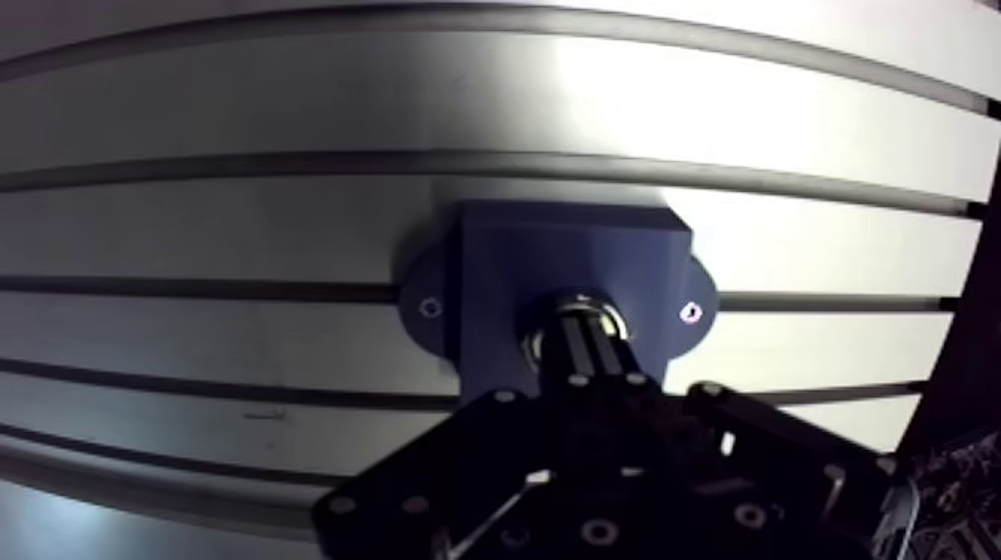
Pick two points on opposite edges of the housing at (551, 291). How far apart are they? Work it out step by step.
True size ≈ 11.5 cm
Edges: (400, 308), (709, 275)
Size in pixels = √((709 - 400)² + (308 - 275)²) = 311 px
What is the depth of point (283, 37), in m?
0.17
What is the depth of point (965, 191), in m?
0.19
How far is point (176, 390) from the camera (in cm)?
23.5
